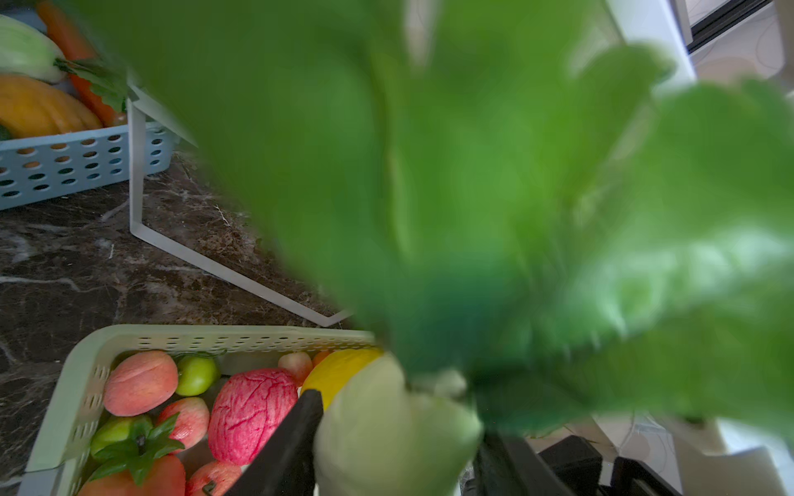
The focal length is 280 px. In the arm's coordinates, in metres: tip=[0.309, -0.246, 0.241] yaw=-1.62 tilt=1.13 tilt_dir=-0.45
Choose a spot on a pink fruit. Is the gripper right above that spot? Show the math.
Pink fruit: pixel (257, 397)
Where the gripper would land: (249, 415)
Offset right in the picture ≈ 0.003 m
Offset up in the picture ≈ 0.011 m
Picture right, in the arm's axes = (cos(yaw), sin(yaw)) = (cos(-1.62), sin(-1.62)) = (-0.049, -0.999)
Picture up, in the arm's axes = (-sin(yaw), cos(yaw)) = (0.999, -0.049)
Move = offset right * picture right + offset up * picture up = 0.003 * (-0.049, -0.999) + 0.011 * (0.999, -0.049) = (0.011, -0.004) m
Goal = tip + move = (0.309, -0.246) + (0.011, -0.004) = (0.320, -0.250) m
Distance to move = sqrt(0.011^2 + (-0.004)^2) = 0.012 m
Lined up (within 0.02 m)? 0.012 < 0.02, so yes
